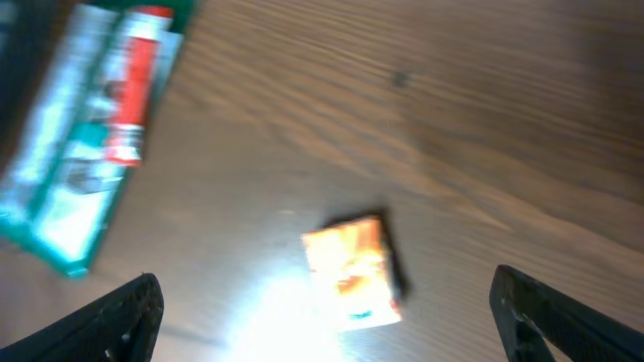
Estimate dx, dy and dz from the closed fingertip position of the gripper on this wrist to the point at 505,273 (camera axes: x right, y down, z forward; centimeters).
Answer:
(5.1, -0.9, -0.6)

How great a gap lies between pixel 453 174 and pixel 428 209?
3.2cm

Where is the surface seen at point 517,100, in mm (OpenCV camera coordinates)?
(145, -58, 236)

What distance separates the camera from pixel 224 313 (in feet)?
0.932

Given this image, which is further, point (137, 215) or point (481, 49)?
point (137, 215)

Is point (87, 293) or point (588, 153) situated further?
point (87, 293)

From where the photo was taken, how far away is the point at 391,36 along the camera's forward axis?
26.4 cm

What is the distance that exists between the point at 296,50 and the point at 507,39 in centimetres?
16.7

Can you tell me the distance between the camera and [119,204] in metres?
0.324

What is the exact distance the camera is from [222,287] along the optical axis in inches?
11.30

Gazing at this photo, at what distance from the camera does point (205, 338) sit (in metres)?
0.287

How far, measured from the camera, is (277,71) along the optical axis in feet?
0.949

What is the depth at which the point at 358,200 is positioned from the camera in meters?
0.262

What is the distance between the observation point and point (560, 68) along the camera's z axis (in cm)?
23.0

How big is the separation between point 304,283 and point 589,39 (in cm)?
27.6

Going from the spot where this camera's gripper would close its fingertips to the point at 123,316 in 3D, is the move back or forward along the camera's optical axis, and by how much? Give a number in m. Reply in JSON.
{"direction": "back", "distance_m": 0.018}

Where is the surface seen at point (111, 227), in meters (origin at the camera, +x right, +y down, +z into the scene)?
(-0.208, 0.048, 0.324)

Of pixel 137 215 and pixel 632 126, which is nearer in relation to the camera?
pixel 632 126

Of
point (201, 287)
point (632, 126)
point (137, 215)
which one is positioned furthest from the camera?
point (137, 215)

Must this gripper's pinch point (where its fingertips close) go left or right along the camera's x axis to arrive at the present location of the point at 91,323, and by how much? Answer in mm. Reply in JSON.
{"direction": "left", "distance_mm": 47}

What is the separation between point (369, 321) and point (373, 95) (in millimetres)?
172

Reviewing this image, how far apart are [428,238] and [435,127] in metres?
0.085

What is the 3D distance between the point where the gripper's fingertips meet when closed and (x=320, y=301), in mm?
179

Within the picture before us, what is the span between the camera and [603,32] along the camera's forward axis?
8.87 inches

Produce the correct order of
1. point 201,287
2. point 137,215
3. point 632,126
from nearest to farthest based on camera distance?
point 632,126, point 201,287, point 137,215

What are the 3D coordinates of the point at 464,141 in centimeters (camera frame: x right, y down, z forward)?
(10.9, -2.9, 24.4)

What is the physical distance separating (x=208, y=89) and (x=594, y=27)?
0.308 m
